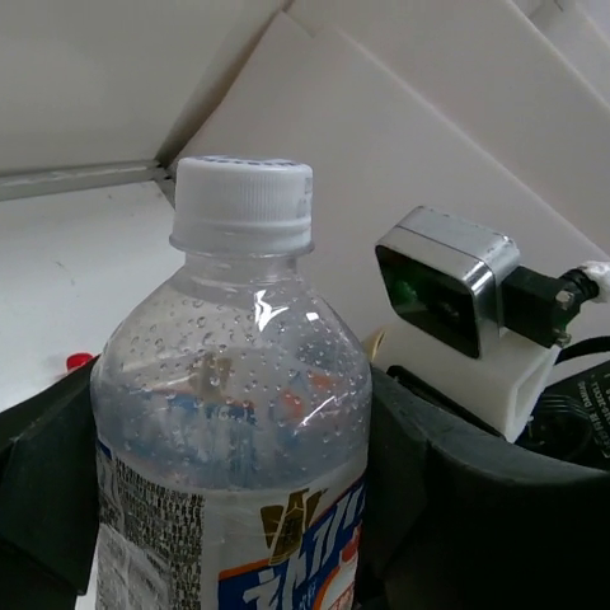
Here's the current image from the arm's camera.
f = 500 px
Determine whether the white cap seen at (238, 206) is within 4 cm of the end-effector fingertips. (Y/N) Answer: N
